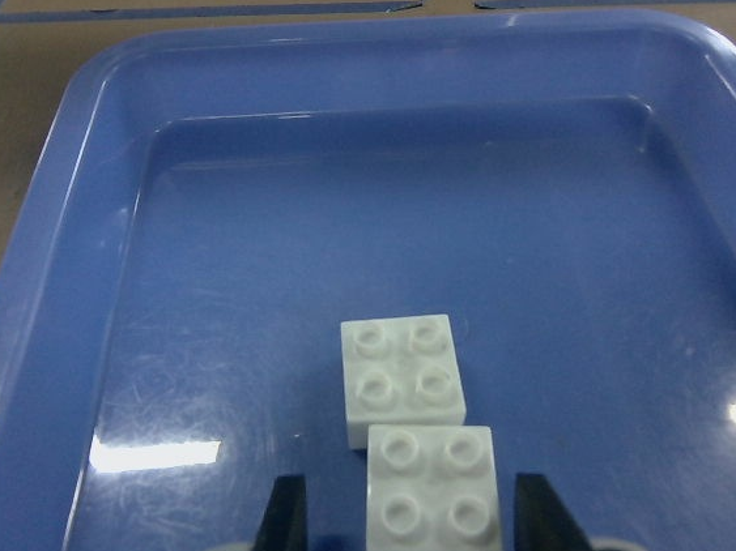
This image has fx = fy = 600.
> For the next grasp on the shallow blue plastic tray @ x=24, y=341, shift left or shift right?
Left
> The shallow blue plastic tray @ x=24, y=341: how far in front of the fingers, along the direction the hand points?
1.1 cm
> up or down in the picture so the gripper points at the shallow blue plastic tray @ x=24, y=341
Up
